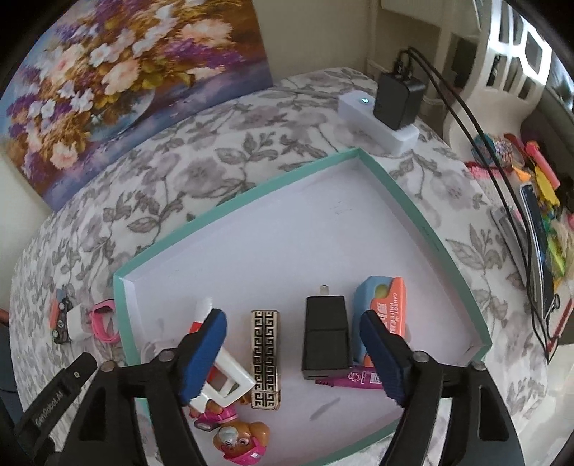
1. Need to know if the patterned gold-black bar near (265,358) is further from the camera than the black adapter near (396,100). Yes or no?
No
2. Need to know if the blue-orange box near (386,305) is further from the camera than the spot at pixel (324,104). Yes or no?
No
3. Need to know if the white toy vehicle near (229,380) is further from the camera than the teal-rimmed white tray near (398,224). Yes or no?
No
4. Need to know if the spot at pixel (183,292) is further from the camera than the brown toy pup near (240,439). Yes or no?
Yes
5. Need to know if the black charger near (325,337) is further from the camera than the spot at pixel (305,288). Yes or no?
No
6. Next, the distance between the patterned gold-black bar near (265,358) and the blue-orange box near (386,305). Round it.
I'd say 10 centimetres.
